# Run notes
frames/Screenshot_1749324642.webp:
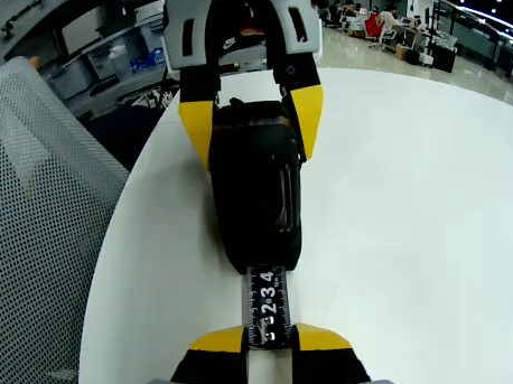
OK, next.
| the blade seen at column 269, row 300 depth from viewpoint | 12.1 cm. |
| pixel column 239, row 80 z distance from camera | 41.2 cm. |
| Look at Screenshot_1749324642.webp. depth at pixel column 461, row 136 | 24.2 cm. |
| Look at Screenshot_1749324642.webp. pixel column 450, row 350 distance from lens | 8.4 cm. |
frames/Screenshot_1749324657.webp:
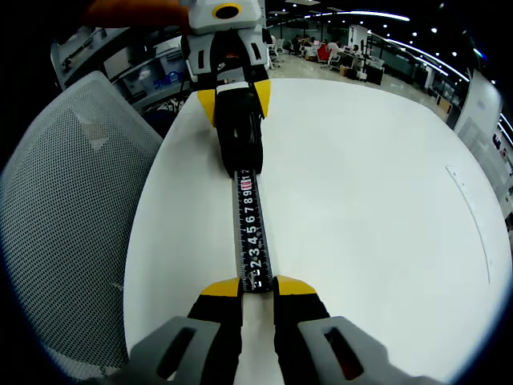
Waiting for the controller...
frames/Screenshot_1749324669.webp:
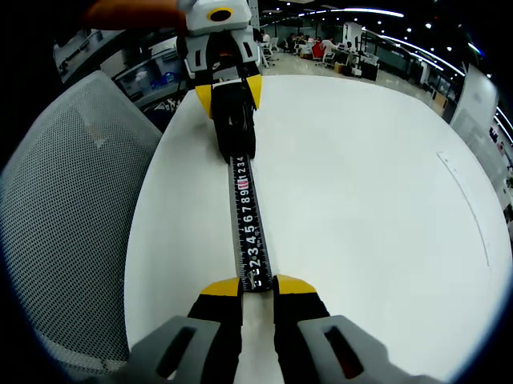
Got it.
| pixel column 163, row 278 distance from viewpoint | 12.8 cm. |
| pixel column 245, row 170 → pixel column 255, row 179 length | 1.6 cm. |
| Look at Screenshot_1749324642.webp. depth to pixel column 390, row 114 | 28.0 cm. |
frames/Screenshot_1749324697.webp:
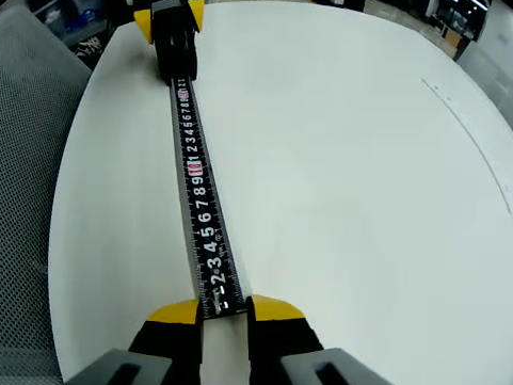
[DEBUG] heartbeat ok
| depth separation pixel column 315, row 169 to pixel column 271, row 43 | 12.1 cm. |
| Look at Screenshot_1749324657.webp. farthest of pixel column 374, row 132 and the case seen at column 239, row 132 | Pixel column 374, row 132. |
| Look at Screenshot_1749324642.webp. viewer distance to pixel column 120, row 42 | 85.3 cm. |
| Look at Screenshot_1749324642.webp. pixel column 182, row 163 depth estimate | 24.2 cm. |
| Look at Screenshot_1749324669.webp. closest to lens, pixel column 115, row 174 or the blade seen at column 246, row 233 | The blade seen at column 246, row 233. |
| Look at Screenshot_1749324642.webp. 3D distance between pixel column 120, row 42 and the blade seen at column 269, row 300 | 128.7 cm. |
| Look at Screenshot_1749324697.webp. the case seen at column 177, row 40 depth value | 19.0 cm. |
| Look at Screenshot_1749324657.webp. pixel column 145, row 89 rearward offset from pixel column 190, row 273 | 60.1 cm. |
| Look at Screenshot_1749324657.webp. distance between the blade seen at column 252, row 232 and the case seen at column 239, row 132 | 9.7 cm. |
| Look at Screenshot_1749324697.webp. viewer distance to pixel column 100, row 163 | 16.9 cm. |
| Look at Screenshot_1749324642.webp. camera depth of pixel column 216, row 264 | 15.3 cm. |
